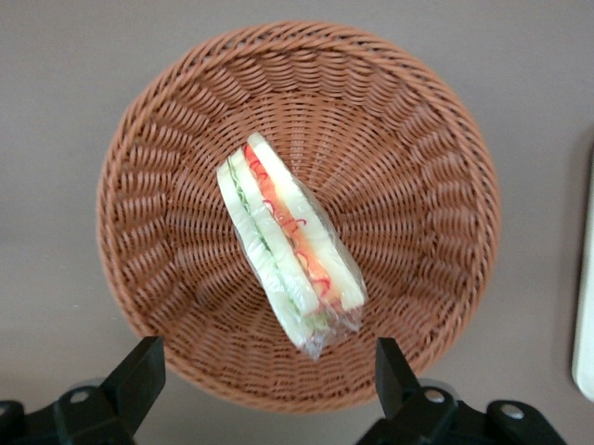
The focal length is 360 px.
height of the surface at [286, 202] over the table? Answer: approximately 8.2 centimeters
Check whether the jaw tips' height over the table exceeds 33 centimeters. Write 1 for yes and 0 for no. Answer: 0
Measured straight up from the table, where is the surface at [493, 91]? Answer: approximately 0.0 centimeters
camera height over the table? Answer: approximately 30.8 centimeters
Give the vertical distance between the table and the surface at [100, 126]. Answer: approximately 0.0 centimeters
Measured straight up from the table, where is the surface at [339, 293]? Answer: approximately 12.2 centimeters
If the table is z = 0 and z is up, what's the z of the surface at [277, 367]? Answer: approximately 2.9 centimeters
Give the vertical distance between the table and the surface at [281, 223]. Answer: approximately 9.0 centimeters
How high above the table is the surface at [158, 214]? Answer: approximately 1.9 centimeters
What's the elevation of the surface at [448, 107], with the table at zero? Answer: approximately 6.0 centimeters
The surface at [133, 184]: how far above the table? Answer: approximately 4.3 centimeters
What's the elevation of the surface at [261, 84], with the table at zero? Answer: approximately 2.5 centimeters
